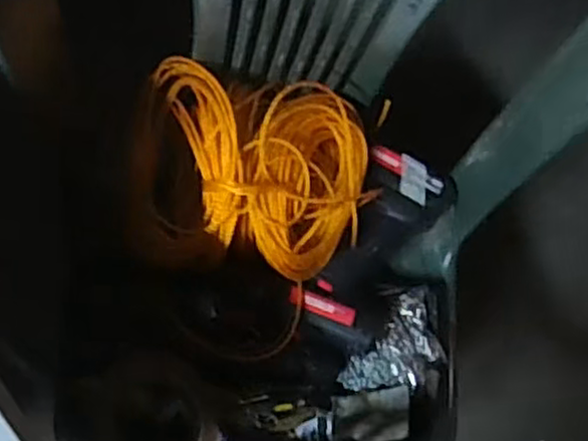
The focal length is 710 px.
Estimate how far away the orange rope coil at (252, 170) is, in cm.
63.4
